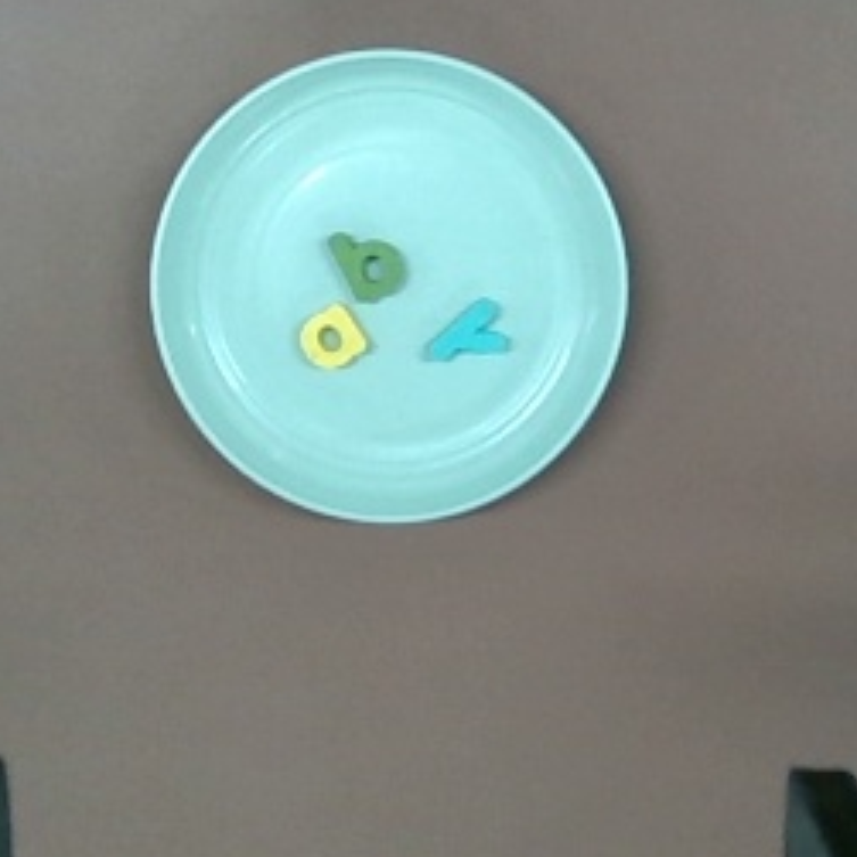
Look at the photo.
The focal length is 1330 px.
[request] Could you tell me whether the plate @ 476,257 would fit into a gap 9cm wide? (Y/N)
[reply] N
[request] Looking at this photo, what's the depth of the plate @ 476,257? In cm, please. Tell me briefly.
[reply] The plate @ 476,257 sits about 57.1cm away.
